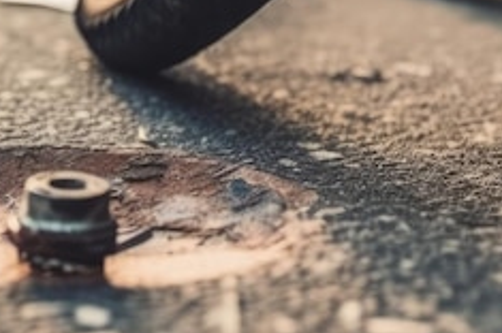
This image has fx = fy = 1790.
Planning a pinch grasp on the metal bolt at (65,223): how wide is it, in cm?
Looks like 2.2 cm.

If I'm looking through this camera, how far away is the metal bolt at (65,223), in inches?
Maybe 14.5 in.

